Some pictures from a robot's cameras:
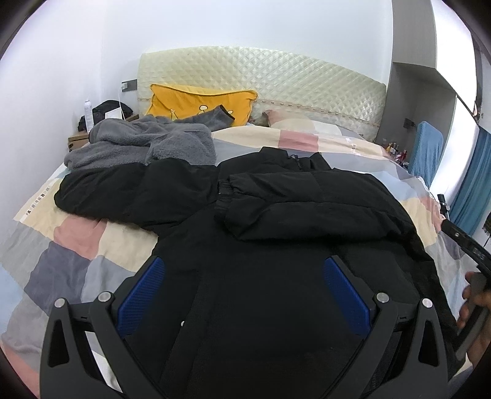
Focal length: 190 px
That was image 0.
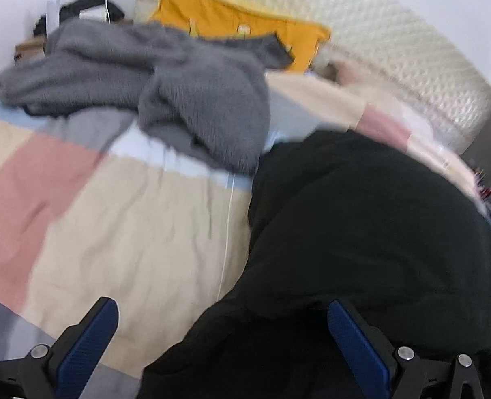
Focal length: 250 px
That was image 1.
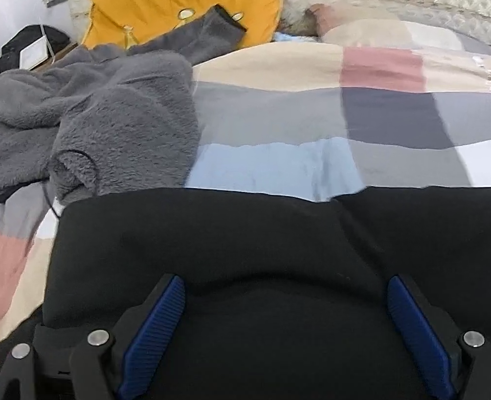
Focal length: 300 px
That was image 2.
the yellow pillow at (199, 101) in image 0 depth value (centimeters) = 92.9
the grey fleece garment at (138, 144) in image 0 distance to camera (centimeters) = 54.1
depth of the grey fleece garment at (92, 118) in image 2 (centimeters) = 33.3
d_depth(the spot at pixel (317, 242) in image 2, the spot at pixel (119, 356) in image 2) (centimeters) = 5.5
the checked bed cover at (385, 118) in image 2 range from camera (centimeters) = 42.8
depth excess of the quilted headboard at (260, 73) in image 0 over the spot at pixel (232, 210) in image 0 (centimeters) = 66.1
